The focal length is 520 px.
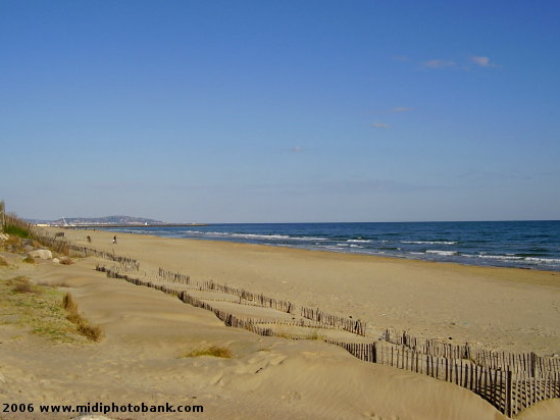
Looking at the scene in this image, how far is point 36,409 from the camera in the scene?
6.86 metres

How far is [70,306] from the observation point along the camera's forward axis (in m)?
13.9

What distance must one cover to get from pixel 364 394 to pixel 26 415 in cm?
493

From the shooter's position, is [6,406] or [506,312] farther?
[506,312]

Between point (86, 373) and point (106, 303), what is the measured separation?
258 inches

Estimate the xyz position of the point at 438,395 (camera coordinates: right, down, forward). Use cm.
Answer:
(249, 292, 816)

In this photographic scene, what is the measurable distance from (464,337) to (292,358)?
720 centimetres

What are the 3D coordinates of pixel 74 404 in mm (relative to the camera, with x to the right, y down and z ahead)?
(-2876, 2728, 7303)

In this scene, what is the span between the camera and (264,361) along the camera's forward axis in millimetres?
9362

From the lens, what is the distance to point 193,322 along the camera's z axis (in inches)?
511

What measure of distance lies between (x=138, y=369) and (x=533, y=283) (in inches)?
908

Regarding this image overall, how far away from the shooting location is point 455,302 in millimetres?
20703

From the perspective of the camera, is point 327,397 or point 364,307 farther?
point 364,307

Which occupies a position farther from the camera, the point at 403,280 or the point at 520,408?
the point at 403,280

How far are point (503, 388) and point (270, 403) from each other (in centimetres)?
357

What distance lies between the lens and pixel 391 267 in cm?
3319

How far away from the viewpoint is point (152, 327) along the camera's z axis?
41.2ft

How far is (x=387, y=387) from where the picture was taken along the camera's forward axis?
27.7ft

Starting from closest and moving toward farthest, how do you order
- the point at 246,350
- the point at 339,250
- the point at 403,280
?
the point at 246,350, the point at 403,280, the point at 339,250

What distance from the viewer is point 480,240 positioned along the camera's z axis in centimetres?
6982

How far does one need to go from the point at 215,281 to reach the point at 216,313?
1189cm

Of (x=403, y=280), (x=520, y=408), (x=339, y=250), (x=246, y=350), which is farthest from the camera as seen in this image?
(x=339, y=250)

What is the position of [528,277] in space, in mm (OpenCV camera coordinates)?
(13985, 3817, 29016)
